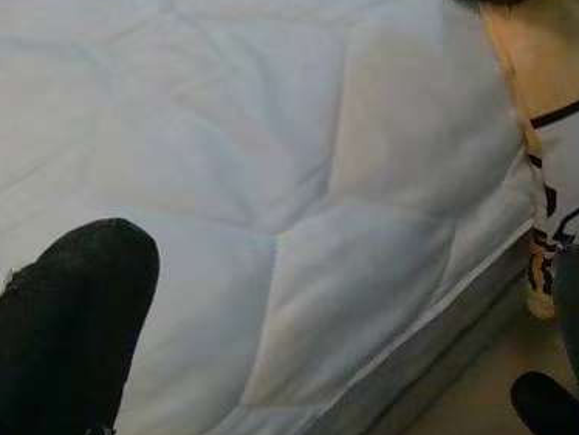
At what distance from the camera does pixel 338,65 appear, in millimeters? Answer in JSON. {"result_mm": 310}
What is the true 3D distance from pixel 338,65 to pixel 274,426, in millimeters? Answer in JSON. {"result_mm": 178}
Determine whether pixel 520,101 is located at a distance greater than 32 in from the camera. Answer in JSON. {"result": false}
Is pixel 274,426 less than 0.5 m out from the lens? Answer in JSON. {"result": true}
